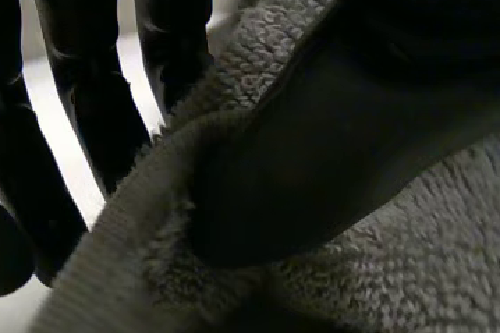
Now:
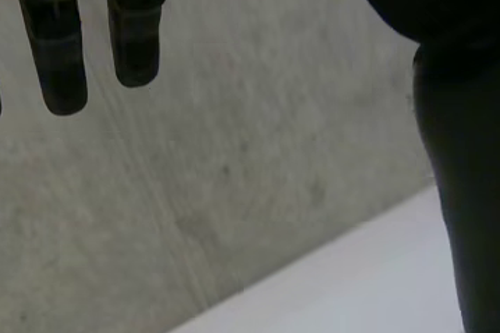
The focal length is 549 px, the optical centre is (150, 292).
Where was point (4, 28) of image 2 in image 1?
out of view
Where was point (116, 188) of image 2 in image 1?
out of view
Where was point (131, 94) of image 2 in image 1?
out of view
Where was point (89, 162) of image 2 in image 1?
out of view
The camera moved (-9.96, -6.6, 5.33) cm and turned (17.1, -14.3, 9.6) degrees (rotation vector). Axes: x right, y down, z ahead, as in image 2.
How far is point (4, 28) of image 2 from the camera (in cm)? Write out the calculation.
Same point in image 1: out of view, so can't triangulate
Depth by eye ≈ 60.3 cm
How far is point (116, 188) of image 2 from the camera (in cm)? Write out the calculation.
Same point in image 1: out of view, so can't triangulate
Depth by eye ≈ 65.7 cm
